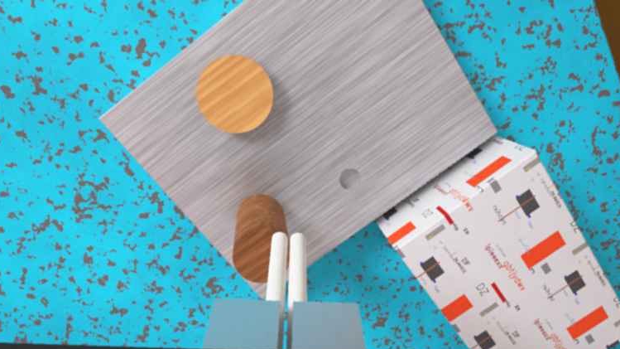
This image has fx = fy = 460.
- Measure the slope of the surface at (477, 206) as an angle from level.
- about 0 deg
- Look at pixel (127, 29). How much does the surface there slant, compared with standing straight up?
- about 90 deg
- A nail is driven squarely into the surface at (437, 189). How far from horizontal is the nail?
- about 0 deg
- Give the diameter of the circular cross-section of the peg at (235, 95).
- about 3 cm
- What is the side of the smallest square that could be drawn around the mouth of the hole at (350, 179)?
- about 1 cm
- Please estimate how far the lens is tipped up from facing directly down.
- about 17 deg
